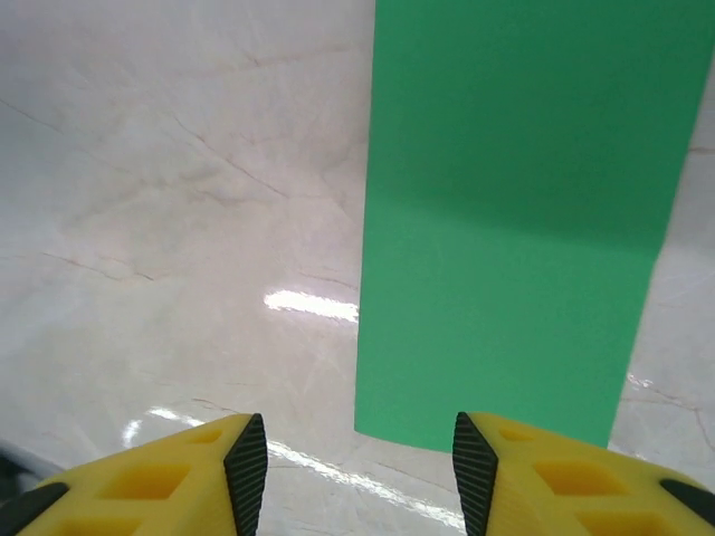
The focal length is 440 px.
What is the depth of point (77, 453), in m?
0.279
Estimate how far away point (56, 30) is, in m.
0.194
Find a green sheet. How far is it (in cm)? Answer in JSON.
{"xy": [532, 125], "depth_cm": 13.9}
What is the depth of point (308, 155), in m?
0.169
